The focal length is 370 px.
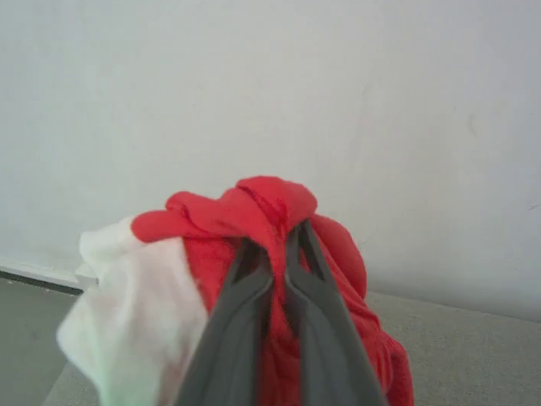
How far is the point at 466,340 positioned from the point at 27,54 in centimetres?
71.2

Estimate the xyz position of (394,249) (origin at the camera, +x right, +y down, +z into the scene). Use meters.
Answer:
(0.190, 0.071, 0.574)

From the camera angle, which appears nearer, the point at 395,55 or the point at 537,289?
the point at 395,55

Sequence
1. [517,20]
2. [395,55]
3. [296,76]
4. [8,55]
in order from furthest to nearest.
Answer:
1. [8,55]
2. [296,76]
3. [395,55]
4. [517,20]

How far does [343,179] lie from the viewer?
1.686 ft

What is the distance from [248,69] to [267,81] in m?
0.028

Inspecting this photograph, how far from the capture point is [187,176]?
23.76 inches

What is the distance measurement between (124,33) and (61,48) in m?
0.113

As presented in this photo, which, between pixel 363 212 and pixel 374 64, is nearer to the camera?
pixel 374 64

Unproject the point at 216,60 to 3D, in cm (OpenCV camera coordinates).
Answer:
(-6.7, -17.4, 44.8)

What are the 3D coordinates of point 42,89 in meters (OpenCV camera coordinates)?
(-0.348, -0.174, 0.574)

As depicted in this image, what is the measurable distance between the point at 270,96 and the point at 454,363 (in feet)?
1.273

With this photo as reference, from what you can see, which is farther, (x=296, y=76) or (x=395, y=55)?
(x=296, y=76)

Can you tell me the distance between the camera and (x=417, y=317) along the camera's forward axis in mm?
492

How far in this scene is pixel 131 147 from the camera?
59.7 cm

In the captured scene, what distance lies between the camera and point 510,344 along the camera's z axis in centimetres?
47.0

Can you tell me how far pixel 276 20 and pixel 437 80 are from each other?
18.5 centimetres

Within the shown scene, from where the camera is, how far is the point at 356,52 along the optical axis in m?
0.388

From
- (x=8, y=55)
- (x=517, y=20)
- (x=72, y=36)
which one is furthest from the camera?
(x=8, y=55)

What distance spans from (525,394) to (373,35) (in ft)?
1.424

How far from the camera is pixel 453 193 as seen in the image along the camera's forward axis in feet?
1.546

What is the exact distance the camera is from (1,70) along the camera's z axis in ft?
1.882

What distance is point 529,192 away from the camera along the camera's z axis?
1.424 feet
